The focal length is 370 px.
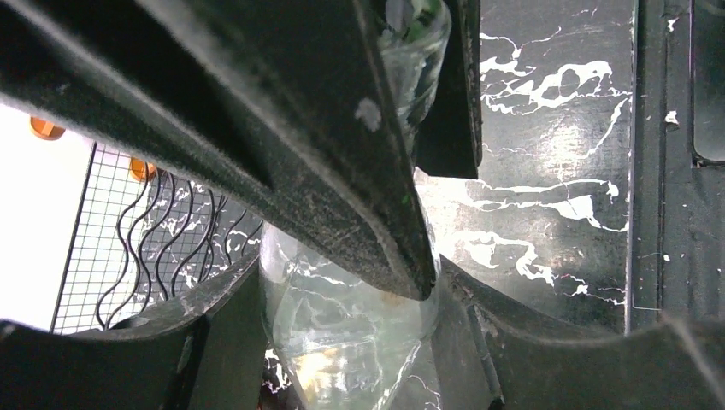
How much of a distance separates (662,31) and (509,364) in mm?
225

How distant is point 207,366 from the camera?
0.248 ft

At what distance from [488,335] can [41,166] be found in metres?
0.729

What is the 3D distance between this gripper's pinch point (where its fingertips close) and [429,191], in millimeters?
141

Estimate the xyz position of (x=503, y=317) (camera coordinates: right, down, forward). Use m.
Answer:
(0.031, 0.023, 0.078)

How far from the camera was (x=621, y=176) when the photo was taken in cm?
19.8

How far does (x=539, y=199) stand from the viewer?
8.81 inches

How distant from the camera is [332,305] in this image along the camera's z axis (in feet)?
0.332

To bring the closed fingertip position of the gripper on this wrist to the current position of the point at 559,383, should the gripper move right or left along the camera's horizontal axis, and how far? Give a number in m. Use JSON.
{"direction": "right", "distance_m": 0.032}

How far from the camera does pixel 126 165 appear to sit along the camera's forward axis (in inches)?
25.83

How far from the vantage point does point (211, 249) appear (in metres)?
0.477

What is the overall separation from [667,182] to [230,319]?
21.7 cm

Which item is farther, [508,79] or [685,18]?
[508,79]

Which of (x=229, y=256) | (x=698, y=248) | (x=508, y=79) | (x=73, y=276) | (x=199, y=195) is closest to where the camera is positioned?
(x=698, y=248)

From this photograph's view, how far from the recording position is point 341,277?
0.099 m

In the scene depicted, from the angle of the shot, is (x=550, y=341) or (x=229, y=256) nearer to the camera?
(x=550, y=341)

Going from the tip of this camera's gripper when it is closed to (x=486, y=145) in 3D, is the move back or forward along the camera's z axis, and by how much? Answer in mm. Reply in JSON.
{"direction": "forward", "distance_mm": 102}

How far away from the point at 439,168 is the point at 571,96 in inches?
6.80

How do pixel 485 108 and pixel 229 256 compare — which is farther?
pixel 229 256

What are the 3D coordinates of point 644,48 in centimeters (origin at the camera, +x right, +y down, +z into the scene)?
(15.8, -8.8, 20.0)

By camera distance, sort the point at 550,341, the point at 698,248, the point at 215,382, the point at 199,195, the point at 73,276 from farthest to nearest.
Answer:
the point at 73,276 → the point at 199,195 → the point at 698,248 → the point at 215,382 → the point at 550,341

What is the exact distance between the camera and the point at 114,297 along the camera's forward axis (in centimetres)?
64.3

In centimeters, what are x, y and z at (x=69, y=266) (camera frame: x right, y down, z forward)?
(-47.1, 9.6, 60.1)

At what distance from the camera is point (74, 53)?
4.0 cm

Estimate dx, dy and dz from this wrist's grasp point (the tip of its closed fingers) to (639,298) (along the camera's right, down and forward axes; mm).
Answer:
(148, 28, 38)

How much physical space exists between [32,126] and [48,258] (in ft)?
0.674

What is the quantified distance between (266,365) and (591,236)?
31.3cm
